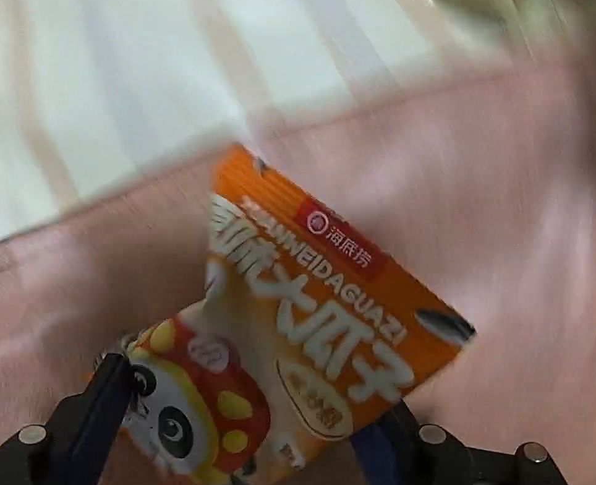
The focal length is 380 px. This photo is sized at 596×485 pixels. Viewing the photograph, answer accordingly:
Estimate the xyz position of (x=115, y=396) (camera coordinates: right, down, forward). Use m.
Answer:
(-0.051, 0.045, 0.093)

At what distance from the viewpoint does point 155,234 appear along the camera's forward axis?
0.407ft

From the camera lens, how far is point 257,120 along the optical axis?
4.94 inches

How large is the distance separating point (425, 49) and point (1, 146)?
18.0cm

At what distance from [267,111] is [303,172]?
0.083 feet

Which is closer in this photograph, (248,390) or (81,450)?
(81,450)

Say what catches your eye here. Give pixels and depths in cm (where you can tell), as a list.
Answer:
- orange sunflower-seed packet (308, 333)
- striped cream blanket (79, 73): 12.7 cm

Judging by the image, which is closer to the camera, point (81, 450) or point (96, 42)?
point (81, 450)

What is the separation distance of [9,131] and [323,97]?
13.3 centimetres

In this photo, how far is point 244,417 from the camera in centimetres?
10.2

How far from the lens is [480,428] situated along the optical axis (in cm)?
13.3

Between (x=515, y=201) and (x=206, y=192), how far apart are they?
11.3 centimetres

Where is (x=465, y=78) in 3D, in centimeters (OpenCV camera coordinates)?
(6.6, -6.2, 12.6)

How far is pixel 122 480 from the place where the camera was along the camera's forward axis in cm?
11.4

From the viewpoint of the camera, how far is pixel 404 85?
126mm

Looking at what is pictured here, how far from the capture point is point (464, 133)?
0.13 meters

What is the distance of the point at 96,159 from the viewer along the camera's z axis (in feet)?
0.41

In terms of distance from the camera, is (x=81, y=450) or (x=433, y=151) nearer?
(x=81, y=450)
